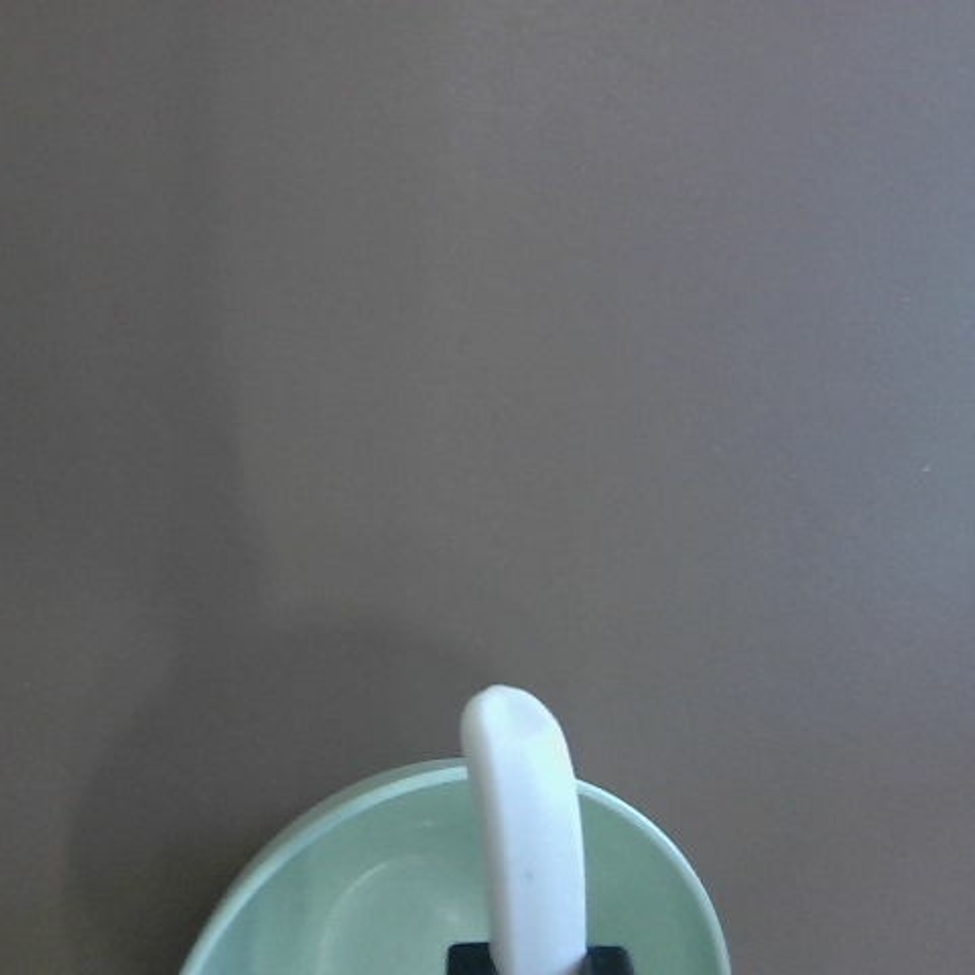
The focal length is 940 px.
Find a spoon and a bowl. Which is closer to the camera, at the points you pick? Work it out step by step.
Spoon: pixel (518, 823), depth ≈ 14.0 cm
Bowl: pixel (370, 904), depth ≈ 25.1 cm
Depths: 14.0 < 25.1
Closer: spoon
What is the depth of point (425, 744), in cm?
26.1
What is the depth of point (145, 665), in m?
0.242
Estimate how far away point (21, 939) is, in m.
0.234
